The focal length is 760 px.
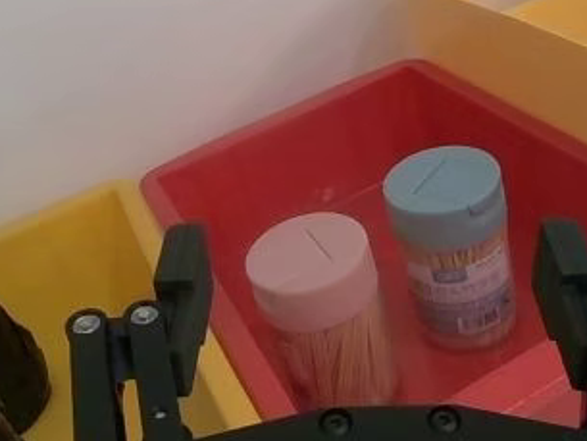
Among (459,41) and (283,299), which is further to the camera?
(459,41)

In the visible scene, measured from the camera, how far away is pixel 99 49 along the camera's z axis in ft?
1.393

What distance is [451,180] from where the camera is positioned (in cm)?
33.3

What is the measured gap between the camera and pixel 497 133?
410 mm

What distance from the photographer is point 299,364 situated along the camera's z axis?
0.322 metres

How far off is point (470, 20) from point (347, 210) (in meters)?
0.142

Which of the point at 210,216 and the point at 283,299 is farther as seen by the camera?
the point at 210,216

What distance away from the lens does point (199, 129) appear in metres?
0.469

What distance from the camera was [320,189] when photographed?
0.483 m

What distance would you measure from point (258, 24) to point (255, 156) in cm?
8.2

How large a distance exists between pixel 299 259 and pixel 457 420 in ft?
0.642

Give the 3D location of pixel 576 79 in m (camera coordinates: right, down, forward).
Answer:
(0.134, -0.066, 0.346)

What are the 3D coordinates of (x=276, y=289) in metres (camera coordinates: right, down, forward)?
(-0.006, 0.027, 0.304)

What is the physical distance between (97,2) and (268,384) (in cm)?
24.1

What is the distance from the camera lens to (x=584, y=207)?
362mm

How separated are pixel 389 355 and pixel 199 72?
0.695 ft

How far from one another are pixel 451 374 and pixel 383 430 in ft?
0.827

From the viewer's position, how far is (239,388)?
0.932 ft

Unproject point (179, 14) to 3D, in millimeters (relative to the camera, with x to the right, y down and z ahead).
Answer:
(-65, -119, 436)

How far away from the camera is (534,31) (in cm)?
35.9
